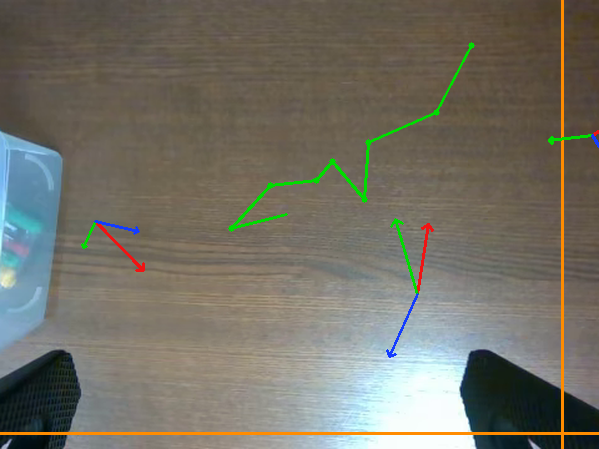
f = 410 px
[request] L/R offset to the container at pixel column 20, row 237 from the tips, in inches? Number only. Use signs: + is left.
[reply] 7.6
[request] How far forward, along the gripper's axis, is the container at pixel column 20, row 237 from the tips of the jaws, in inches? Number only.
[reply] 8.3
